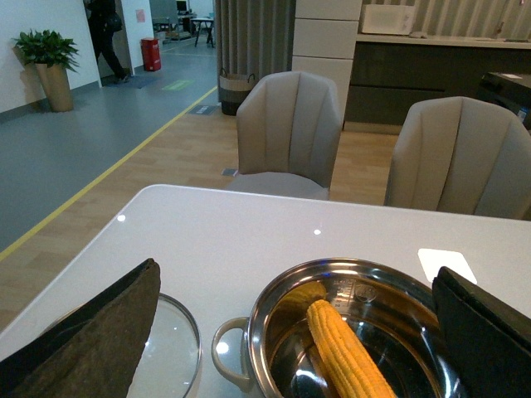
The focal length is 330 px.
Give the along-axis distance from the fingertip plane to the pot at column 386, row 306.
~21 centimetres.
What's the left-right, up-down, front-back correction to get the jaws on the corn at column 357, row 377?
8 centimetres right, 25 centimetres down, 12 centimetres forward.
Check the wrist cam and decide if the hand goes up or down to aim at the pot at column 386, row 306.
Down.
So is the pot at column 386, row 306 left of the fingers, or right of them?
Right.
